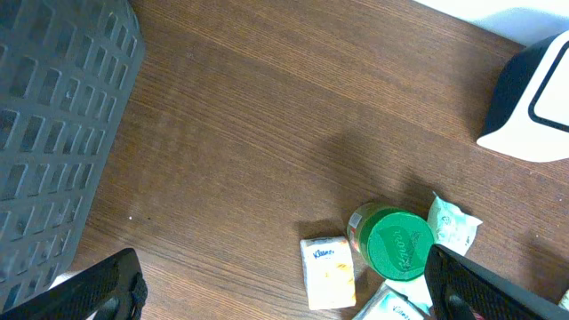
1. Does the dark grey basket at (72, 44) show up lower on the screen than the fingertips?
No
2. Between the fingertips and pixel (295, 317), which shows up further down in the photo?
Pixel (295, 317)
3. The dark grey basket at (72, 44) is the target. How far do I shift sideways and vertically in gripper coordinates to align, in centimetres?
Left by 16.6 centimetres and up by 5.6 centimetres
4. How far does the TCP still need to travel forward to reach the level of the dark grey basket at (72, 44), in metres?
0.169 metres
